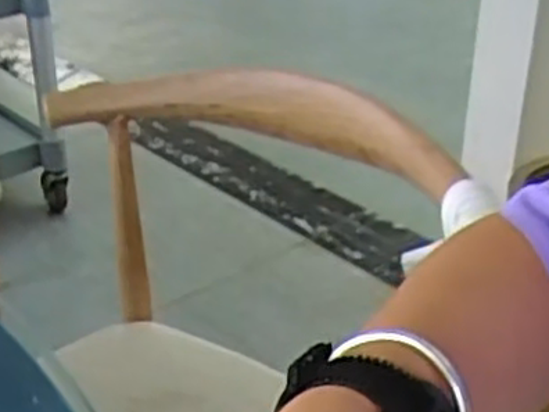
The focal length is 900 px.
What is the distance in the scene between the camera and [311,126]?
843 millimetres

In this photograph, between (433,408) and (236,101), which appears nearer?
(433,408)

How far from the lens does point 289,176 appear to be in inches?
87.73

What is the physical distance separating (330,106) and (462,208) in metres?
0.189

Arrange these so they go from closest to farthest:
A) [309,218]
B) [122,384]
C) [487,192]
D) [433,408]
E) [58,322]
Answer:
[433,408]
[487,192]
[122,384]
[58,322]
[309,218]

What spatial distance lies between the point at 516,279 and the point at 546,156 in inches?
44.35

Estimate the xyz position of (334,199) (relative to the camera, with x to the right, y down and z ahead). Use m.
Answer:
(0.144, -0.016, 2.201)

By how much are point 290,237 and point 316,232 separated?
0.058m

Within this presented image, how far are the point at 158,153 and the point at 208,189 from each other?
0.225 metres

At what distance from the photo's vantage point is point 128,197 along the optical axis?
0.942 metres

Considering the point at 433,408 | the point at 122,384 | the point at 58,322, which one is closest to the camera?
the point at 433,408

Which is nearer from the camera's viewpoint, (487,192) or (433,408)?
(433,408)

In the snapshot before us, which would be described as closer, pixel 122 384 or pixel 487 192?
pixel 487 192

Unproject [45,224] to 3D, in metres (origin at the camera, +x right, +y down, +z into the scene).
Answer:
(-0.544, 0.043, 2.103)

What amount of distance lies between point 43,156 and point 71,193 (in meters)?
0.123

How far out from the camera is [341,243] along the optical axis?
1.925 m

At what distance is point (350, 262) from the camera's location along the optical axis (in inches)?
74.50

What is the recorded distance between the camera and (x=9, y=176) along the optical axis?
6.713 feet

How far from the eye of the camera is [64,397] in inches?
16.44

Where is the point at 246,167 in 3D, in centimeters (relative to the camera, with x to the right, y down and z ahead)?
(-7.2, -9.6, 223.9)

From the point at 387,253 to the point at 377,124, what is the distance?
1154 mm

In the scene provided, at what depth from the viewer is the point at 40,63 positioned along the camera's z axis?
1.782 meters

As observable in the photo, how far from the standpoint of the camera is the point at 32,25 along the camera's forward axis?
177.2 centimetres
